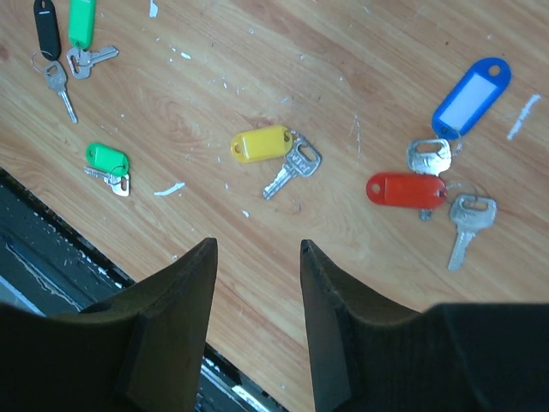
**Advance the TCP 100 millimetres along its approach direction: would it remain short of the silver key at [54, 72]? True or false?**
true

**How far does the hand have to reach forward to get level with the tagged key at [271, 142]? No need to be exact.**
104 millimetres

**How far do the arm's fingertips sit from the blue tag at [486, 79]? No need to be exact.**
158 millimetres

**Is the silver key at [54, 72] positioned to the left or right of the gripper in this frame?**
left

